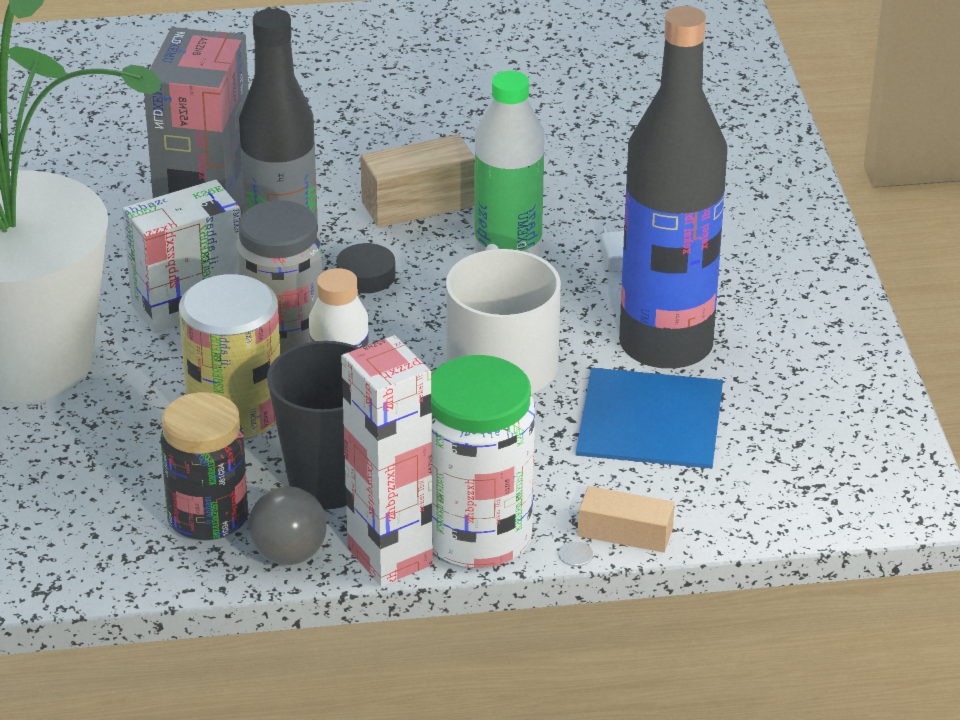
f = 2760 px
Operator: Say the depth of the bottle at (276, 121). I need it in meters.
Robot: About 2.19 m
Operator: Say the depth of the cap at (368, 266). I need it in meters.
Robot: About 2.27 m
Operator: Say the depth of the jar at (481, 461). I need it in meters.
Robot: About 1.94 m
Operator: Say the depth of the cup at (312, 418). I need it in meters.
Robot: About 1.99 m
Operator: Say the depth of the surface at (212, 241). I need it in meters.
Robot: About 2.20 m
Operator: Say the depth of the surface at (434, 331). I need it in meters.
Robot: About 2.23 m
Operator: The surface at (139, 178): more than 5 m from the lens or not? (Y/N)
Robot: N
